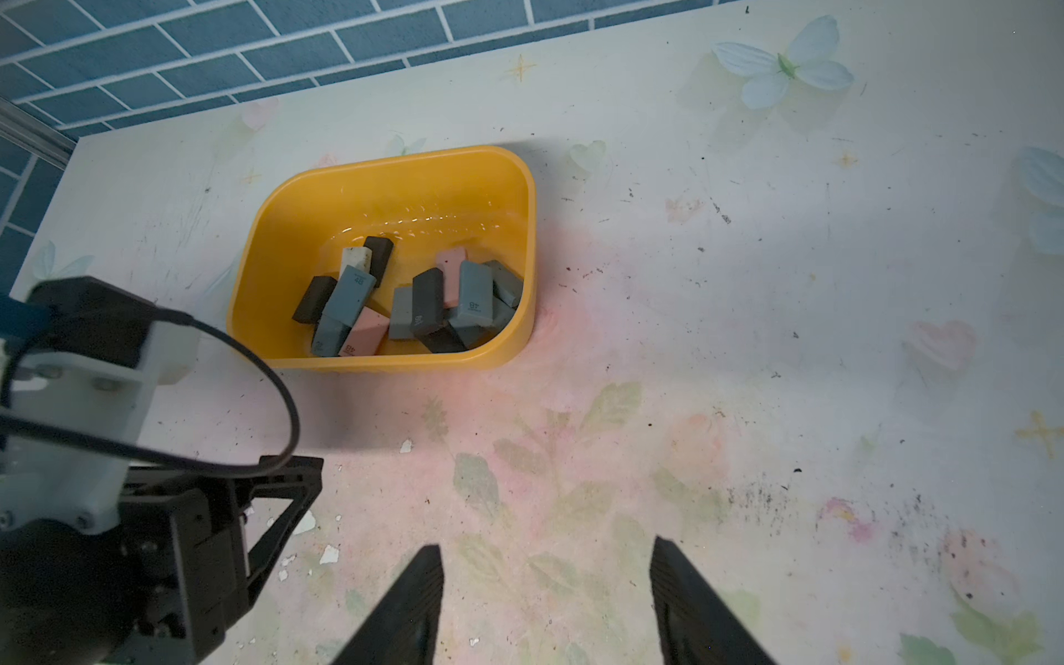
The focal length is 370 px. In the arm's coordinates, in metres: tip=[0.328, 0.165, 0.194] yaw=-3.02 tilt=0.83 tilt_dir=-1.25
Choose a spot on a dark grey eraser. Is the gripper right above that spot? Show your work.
Dark grey eraser: pixel (507, 282)
Where the gripper would land: (592, 513)
Offset right in the image ≈ -0.060 m
Offset up in the image ≈ 0.163 m
Image right, in the arm's axes = (cos(yaw), sin(yaw)) = (cos(-3.02), sin(-3.02)) = (-0.993, -0.121)
Image up, in the arm's axes = (-sin(yaw), cos(yaw)) = (0.121, -0.993)
Move = offset right × image right + offset up × image up = -0.060 × (-0.993, -0.121) + 0.163 × (0.121, -0.993) = (0.079, -0.155) m
New position = tip + move = (0.328, 0.165) + (0.079, -0.155) = (0.407, 0.010) m
Length of the move = √(0.079² + (-0.155)²) = 0.174 m
Lined up (within 0.02 m)? 0.174 ≥ 0.02, so no
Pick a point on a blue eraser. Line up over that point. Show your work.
Blue eraser: pixel (474, 273)
Where the gripper would land: (592, 513)
Offset right in the image ≈ -0.079 m
Offset up in the image ≈ 0.160 m
Image right, in the arm's axes = (cos(yaw), sin(yaw)) = (cos(-3.02), sin(-3.02)) = (-0.993, -0.121)
Image up, in the arm's axes = (-sin(yaw), cos(yaw)) = (0.121, -0.993)
Move = offset right × image right + offset up × image up = -0.079 × (-0.993, -0.121) + 0.160 × (0.121, -0.993) = (0.098, -0.149) m
New position = tip + move = (0.328, 0.165) + (0.098, -0.149) = (0.426, 0.016) m
Length of the move = √(0.098² + (-0.149)²) = 0.178 m
Lined up to begin with (within 0.02 m)? 0.178 ≥ 0.02, so no
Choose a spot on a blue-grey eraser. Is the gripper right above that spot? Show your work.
Blue-grey eraser: pixel (356, 282)
Where the gripper would land: (592, 513)
Offset right in the image ≈ -0.191 m
Offset up in the image ≈ 0.168 m
Image right, in the arm's axes = (cos(yaw), sin(yaw)) = (cos(-3.02), sin(-3.02)) = (-0.993, -0.121)
Image up, in the arm's axes = (-sin(yaw), cos(yaw)) = (0.121, -0.993)
Move = offset right × image right + offset up × image up = -0.191 × (-0.993, -0.121) + 0.168 × (0.121, -0.993) = (0.210, -0.144) m
New position = tip + move = (0.328, 0.165) + (0.210, -0.144) = (0.538, 0.021) m
Length of the move = √(0.210² + (-0.144)²) = 0.255 m
Lined up (within 0.02 m)? 0.255 ≥ 0.02, so no
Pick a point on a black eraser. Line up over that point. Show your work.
Black eraser: pixel (308, 312)
Where the gripper would land: (592, 513)
Offset right in the image ≈ -0.246 m
Offset up in the image ≈ 0.153 m
Image right, in the arm's axes = (cos(yaw), sin(yaw)) = (cos(-3.02), sin(-3.02)) = (-0.993, -0.121)
Image up, in the arm's axes = (-sin(yaw), cos(yaw)) = (0.121, -0.993)
Move = offset right × image right + offset up × image up = -0.246 × (-0.993, -0.121) + 0.153 × (0.121, -0.993) = (0.263, -0.122) m
New position = tip + move = (0.328, 0.165) + (0.263, -0.122) = (0.591, 0.043) m
Length of the move = √(0.263² + (-0.122)²) = 0.290 m
Lined up to begin with (within 0.02 m)? 0.290 ≥ 0.02, so no
